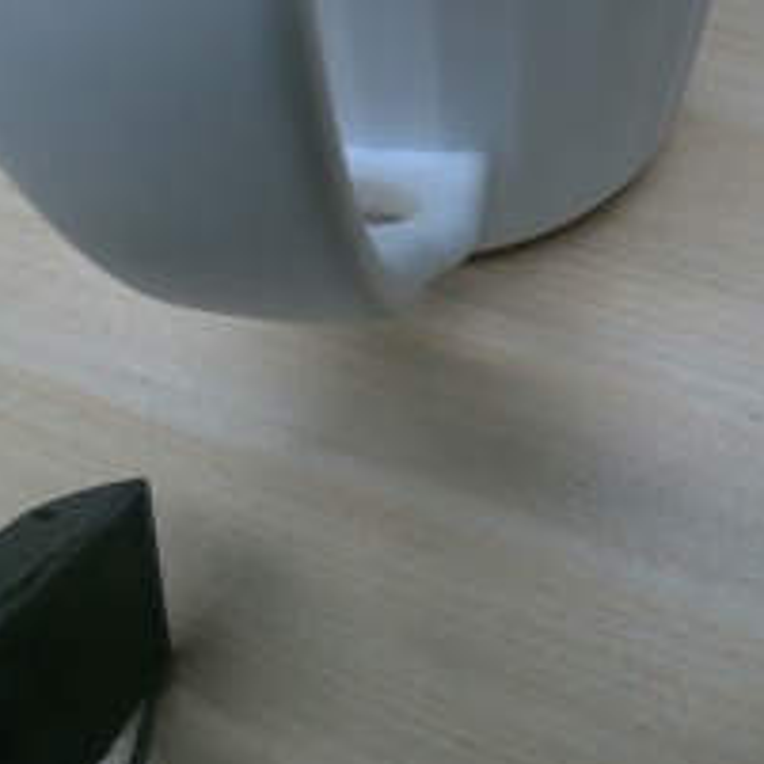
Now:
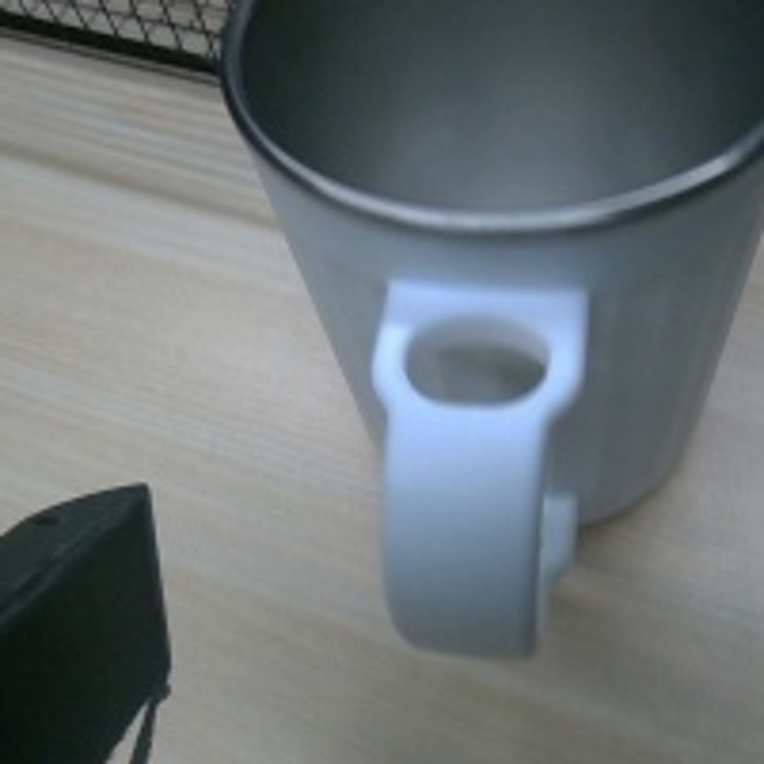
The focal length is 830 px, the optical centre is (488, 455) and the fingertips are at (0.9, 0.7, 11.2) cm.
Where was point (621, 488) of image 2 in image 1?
[559, 194]
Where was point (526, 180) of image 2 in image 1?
out of view
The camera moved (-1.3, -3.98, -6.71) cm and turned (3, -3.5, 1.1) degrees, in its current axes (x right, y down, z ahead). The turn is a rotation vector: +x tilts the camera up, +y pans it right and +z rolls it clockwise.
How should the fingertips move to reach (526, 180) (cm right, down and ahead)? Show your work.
Match in image 1: out of view, so can't triangulate
Estimated depth ~ 17.9 cm
Right of the camera = (x - centre x) * depth / focal length = (526 - 488) * 17.9 / 830 = 0.8 cm
Down from the camera = (y - centre y) * depth / focal length = (180 - 455) * 17.9 / 830 = -5.9 cm
Offset = (right, down, depth) - fingertips = (0.8, -5.9, 17.9) - (0.9, 0.7, 11.2) = (-0.1, -6.6, 6.7) cm
If I closed now, would that point be between the fingertips? no
